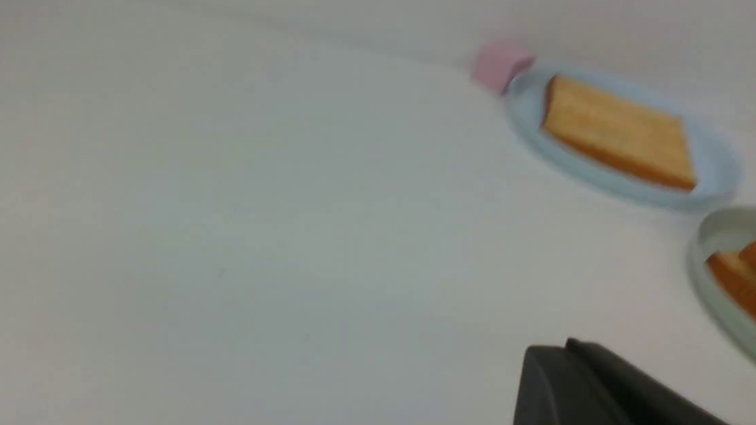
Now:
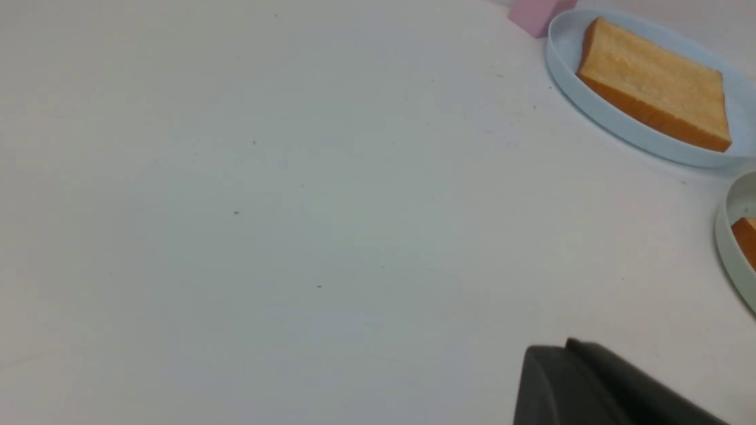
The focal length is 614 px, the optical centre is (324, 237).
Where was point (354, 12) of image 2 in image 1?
[326, 85]
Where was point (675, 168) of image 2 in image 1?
[646, 209]
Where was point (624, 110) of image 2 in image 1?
[590, 158]
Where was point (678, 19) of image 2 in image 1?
[632, 70]
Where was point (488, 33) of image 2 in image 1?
[454, 96]
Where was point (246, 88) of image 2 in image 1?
[227, 163]
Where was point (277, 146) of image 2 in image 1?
[260, 215]
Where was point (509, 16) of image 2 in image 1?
[472, 78]
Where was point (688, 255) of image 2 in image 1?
[668, 292]
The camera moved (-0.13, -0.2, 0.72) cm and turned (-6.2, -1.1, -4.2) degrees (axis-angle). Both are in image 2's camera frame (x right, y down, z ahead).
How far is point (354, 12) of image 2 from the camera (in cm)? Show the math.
Same point in image 1: (326, 85)
Lens distortion: small
Corrected for the turn = (326, 85) rotated by (6.2, 1.1, 4.2) degrees = (352, 13)
Disparity in x = 352 − 354 = -2 px, too small to triangulate
Depth by eye ≈ 46.5 cm
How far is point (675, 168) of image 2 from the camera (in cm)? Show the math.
Same point in image 1: (646, 209)
Lens distortion: small
Corrected for the turn = (646, 209) rotated by (6.2, 1.1, 4.2) degrees = (668, 166)
Disparity in x = 668 − 675 = -7 px, too small to triangulate
Depth by eye ≈ 42.6 cm
